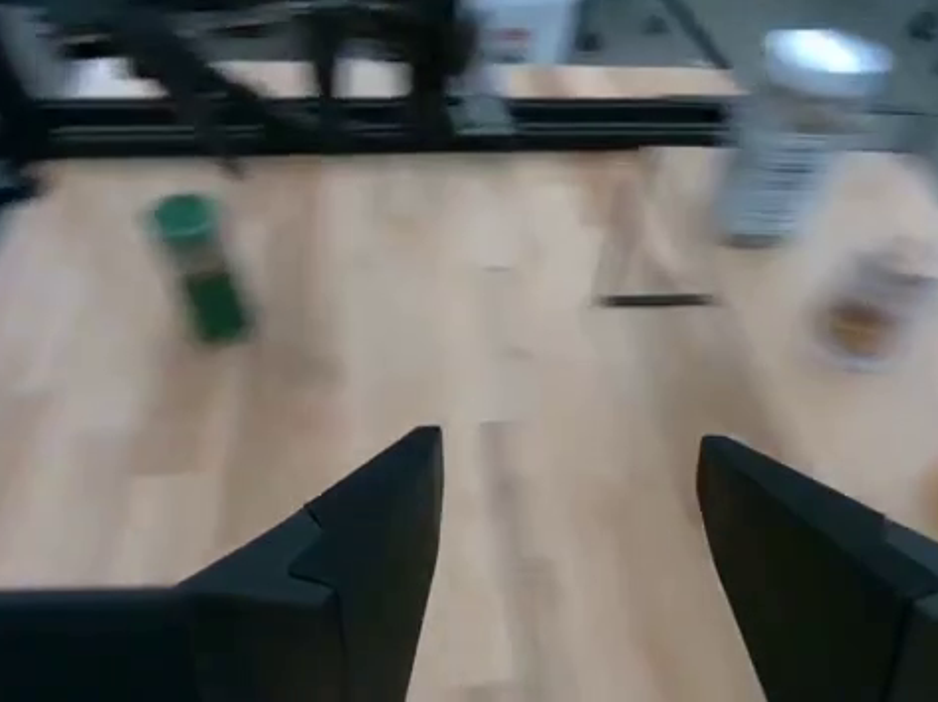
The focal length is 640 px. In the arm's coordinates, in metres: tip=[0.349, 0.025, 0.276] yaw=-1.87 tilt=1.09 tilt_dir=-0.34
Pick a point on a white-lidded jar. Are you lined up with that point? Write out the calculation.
White-lidded jar: at (790, 135)
Going straight down, the gripper lands: below the image
Offset right in the image ≈ 0.130 m
Offset up in the image ≈ 0.234 m
Image right, in the arm's axes = (cos(yaw), sin(yaw)) = (cos(-1.87), sin(-1.87)) = (-0.295, -0.956)
Image up, in the arm's axes = (-sin(yaw), cos(yaw)) = (0.956, -0.295)
Move = offset right × image right + offset up × image up = 0.130 × (-0.295, -0.956) + 0.234 × (0.956, -0.295) = (0.185, -0.193) m
Goal = tip + move = (0.349, 0.025) + (0.185, -0.193) = (0.534, -0.168) m
Distance to move = √(0.185² + (-0.193)²) = 0.267 m
Lined up (within 0.02 m)? 0.267 ≥ 0.02, so no
